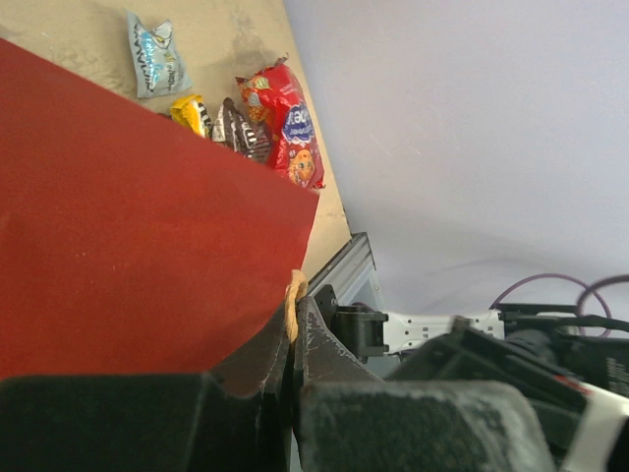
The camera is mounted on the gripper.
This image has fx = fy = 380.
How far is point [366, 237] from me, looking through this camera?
89.6 cm
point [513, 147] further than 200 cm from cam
no
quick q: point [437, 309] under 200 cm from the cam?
yes
